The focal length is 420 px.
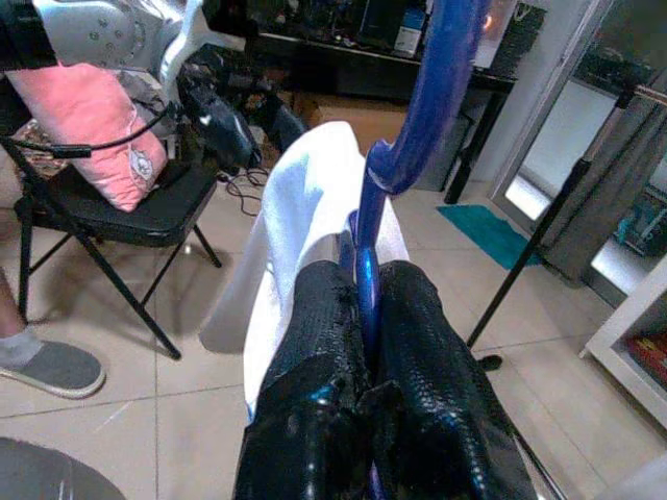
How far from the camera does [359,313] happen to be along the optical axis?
75 millimetres

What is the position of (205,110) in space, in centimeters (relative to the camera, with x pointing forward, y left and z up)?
(25.4, 7.7, 8.2)

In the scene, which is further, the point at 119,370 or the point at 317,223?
the point at 119,370

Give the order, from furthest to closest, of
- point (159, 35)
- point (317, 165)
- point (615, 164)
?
point (615, 164) > point (159, 35) > point (317, 165)

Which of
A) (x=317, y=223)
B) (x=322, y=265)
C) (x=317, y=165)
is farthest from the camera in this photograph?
(x=317, y=165)

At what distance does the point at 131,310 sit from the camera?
1231mm

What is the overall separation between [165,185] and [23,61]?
0.79 m

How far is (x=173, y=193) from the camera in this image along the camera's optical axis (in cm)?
104.3

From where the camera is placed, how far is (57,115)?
845mm

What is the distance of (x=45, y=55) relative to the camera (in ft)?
0.95

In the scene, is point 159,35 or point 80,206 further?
point 80,206

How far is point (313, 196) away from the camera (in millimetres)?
162

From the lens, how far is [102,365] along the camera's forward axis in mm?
1069

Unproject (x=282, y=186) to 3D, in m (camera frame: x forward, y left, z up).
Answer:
(0.193, 0.023, 0.027)

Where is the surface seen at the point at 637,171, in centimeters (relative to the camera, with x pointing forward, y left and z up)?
(145.9, -106.8, 26.1)

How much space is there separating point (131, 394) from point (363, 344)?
3.712ft

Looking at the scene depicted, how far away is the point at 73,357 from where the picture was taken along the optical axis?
3.447 ft

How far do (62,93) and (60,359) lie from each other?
25.02 inches

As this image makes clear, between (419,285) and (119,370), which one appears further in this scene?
(119,370)

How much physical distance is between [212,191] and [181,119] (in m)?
0.89

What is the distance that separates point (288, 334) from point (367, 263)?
24mm

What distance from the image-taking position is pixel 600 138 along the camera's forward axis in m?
0.86

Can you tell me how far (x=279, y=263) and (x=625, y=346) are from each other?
1540mm
